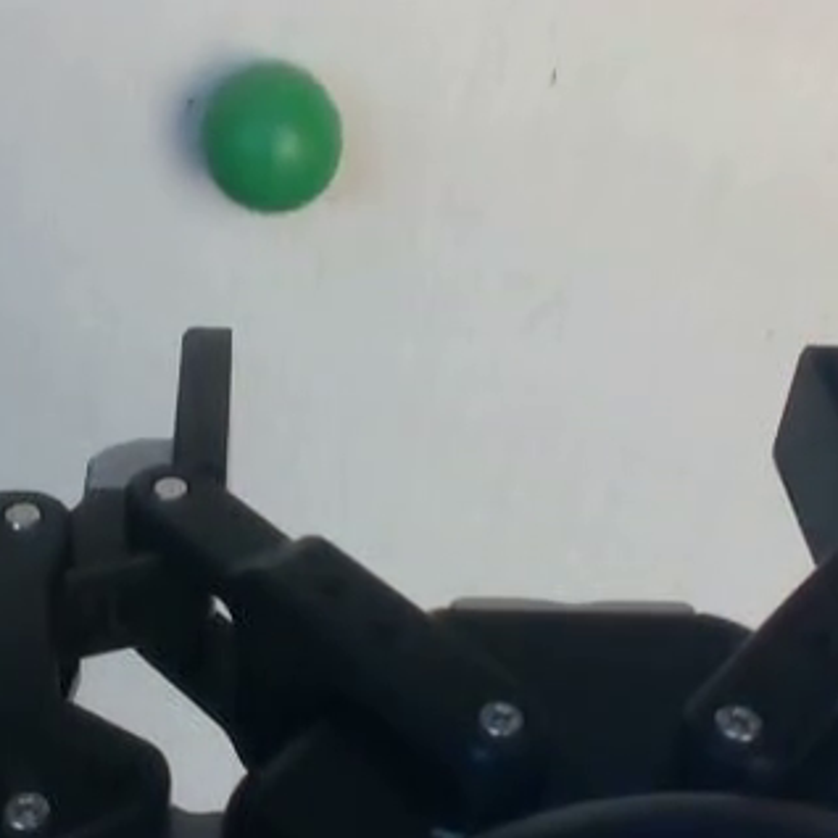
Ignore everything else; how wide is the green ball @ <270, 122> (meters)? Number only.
0.041
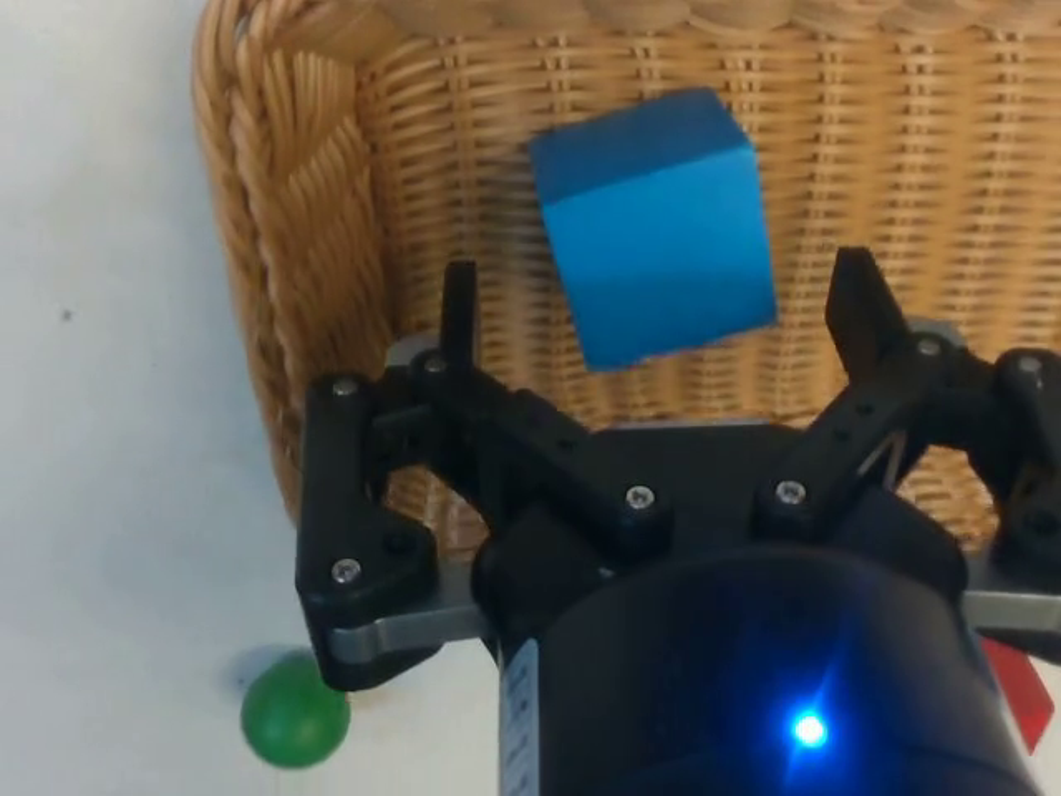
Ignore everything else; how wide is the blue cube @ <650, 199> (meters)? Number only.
0.049
